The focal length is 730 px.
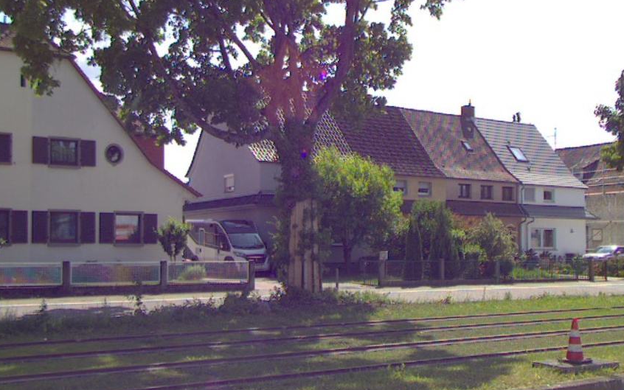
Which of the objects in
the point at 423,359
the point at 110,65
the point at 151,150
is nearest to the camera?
the point at 423,359

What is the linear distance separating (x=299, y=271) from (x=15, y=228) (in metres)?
14.2

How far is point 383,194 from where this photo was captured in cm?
3569

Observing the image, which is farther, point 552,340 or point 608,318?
point 608,318

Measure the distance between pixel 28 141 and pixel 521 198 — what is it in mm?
32402

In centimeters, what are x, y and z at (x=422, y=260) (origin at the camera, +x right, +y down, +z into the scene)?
(524, 302, 3471)

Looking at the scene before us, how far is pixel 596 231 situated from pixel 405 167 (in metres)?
21.5

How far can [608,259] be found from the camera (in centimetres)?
4013

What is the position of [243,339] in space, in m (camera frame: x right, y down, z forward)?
(-1.07, 2.18, 11.28)

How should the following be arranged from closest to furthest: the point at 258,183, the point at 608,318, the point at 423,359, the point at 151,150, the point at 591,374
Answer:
the point at 591,374 → the point at 423,359 → the point at 608,318 → the point at 151,150 → the point at 258,183

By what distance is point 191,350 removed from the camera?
33.4 feet

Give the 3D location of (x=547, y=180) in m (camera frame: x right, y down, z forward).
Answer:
(15.61, -0.92, 49.13)

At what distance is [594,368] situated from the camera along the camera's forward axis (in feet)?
27.6

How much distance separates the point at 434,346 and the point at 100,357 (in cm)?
478

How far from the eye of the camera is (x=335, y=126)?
141 ft

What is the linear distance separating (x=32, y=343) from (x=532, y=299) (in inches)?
518

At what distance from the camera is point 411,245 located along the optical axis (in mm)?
30144

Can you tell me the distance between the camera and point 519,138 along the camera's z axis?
52.8 meters

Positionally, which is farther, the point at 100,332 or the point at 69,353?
the point at 100,332

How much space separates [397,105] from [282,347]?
39.6 meters

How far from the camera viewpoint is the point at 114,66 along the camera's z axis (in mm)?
17328

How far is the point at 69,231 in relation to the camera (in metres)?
28.5
